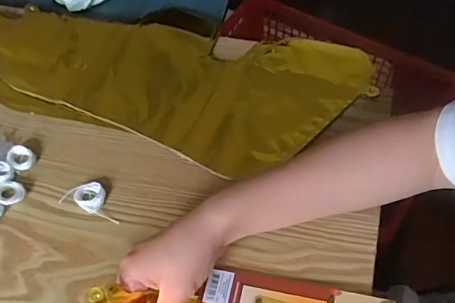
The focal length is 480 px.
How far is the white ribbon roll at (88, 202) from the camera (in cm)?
46.0
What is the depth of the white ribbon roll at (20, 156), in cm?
48.0
